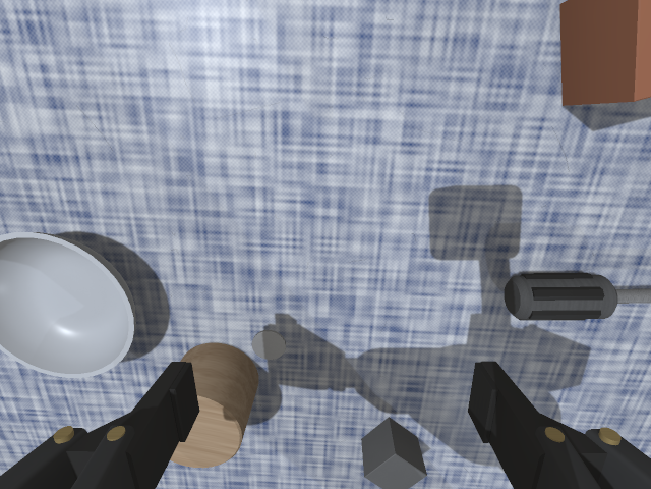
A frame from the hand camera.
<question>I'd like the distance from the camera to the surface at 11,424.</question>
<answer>25.0 cm</answer>
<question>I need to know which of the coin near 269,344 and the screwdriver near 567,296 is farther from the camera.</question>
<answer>the coin</answer>
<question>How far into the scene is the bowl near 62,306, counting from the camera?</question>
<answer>20.8 cm</answer>
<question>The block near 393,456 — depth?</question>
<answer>21.0 cm</answer>
